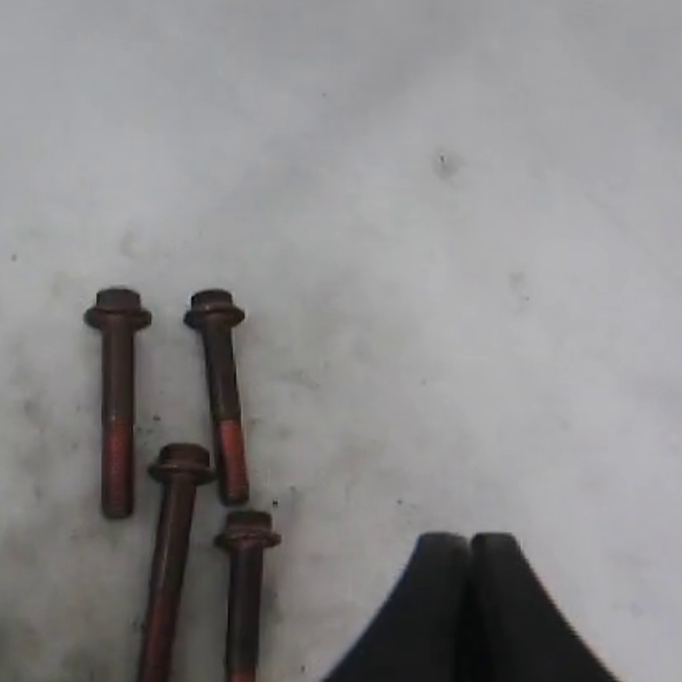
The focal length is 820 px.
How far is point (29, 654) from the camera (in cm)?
22.7
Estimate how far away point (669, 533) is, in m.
0.339
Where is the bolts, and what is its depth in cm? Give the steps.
Location: (117, 408)
Endpoints: (118, 288), (118, 519)
Size in the image = 519 - 288 = 231 px
True size ≈ 7.6 cm
Distance = focal length * true size / size in the image = 820 * 7.6 / 231 = 27.0 cm
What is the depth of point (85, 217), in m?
0.290
